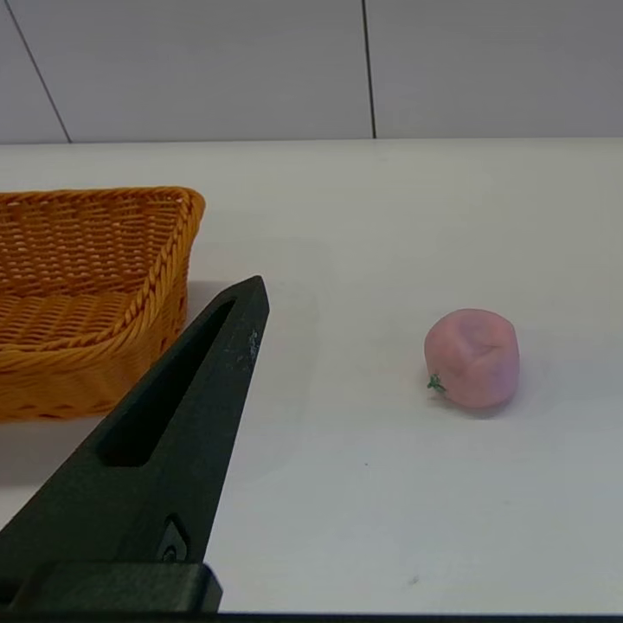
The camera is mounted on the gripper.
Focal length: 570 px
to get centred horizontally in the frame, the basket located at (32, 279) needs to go right.
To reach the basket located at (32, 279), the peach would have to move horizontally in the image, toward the left.
